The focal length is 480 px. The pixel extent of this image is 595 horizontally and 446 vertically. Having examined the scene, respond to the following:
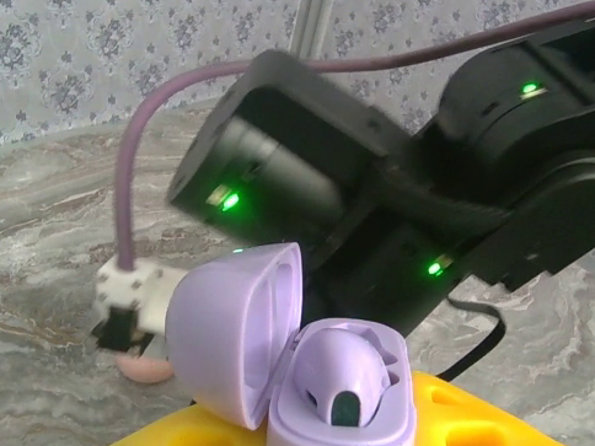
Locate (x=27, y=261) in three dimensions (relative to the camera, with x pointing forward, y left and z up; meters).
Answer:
(0.438, 0.238, -0.034)

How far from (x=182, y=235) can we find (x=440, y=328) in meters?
0.282

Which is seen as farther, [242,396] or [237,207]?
[237,207]

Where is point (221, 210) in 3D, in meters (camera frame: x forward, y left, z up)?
(0.169, 0.026, 0.004)

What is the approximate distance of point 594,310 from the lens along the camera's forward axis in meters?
0.563

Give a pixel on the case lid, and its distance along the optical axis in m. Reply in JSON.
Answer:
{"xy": [229, 327], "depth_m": 0.059}

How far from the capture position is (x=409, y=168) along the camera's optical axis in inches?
6.87

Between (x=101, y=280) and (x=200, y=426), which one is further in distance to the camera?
(x=101, y=280)

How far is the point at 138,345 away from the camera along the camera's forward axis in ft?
0.722

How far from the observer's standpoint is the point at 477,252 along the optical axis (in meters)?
0.163

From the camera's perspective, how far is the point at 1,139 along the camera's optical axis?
0.580 meters

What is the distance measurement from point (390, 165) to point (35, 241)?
0.402 meters

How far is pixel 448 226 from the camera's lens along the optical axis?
0.164 meters

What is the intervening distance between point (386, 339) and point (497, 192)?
0.095 metres

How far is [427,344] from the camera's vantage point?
461 mm

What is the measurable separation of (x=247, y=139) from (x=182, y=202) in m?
0.032

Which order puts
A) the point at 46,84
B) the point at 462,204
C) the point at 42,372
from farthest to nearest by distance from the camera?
1. the point at 46,84
2. the point at 42,372
3. the point at 462,204

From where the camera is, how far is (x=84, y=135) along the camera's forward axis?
61.1 cm
